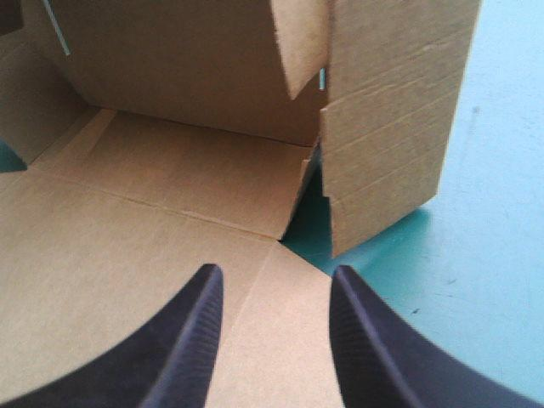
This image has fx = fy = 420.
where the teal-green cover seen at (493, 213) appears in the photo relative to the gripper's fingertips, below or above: Above.
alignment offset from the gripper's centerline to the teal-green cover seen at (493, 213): 0.161 m to the right / 0.057 m down.
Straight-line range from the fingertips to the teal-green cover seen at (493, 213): 0.249 m.
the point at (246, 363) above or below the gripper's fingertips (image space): Below.
